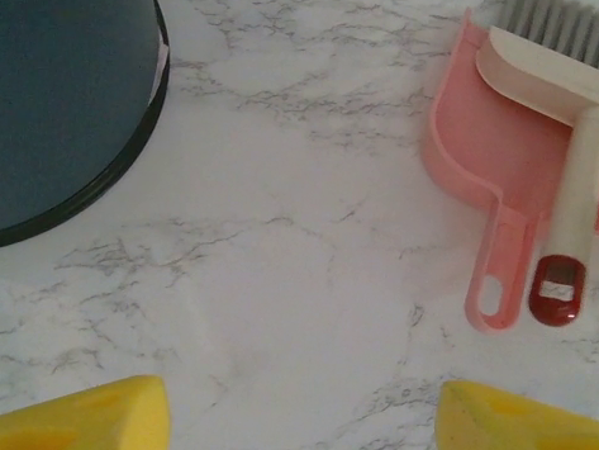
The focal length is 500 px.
Q1. Looking at this photo, would you say the spot at 198,366 is nearer to the camera than the spot at 359,56? (Y/N)
A1. Y

Q2. Please give distance of the spot at 112,411 from the spot at 93,227. Answer in mm. Leave out the unit.
A2. 216

Q3. Between the spot at 107,285 and the spot at 112,411, which is at greater depth?
A3. spot at 107,285

Q4. Need depth of the spot at 257,221 from the camera. Answer in mm. Leave out the unit.
A4. 290

Q5. The spot at 283,204 to the spot at 198,366, how far? Answer in mm. Leave out the unit.
A5. 104

